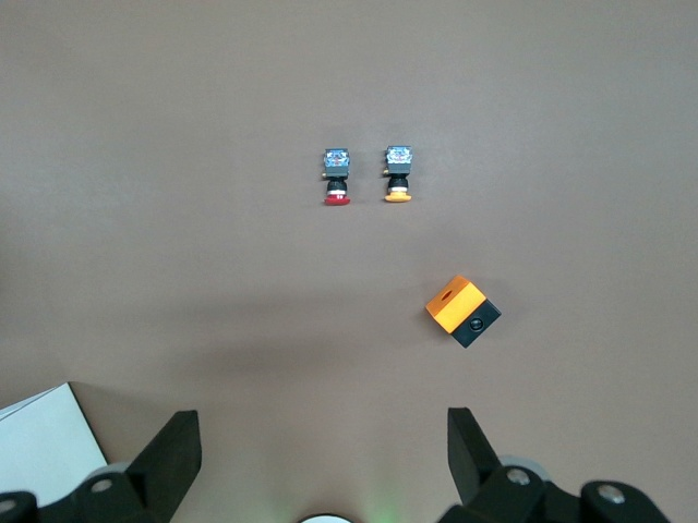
the spot at pixel <479, 90> further than 50 centimetres from cam
Yes
distance the spot at pixel <317, 476> and the spot at pixel <479, 90>
65.8 centimetres
Depth to the spot at pixel <393, 494>, please.
69.9 centimetres
What's the depth of the spot at pixel <185, 501> in this frame?
70.2 centimetres
How far is the spot at pixel <22, 61> from the spot at pixel <393, 494>?
88.3 centimetres
Range to the spot at pixel <317, 476>?
69.5 centimetres
For this image, determine the depth of the spot at pixel <155, 272>.
65.4 centimetres
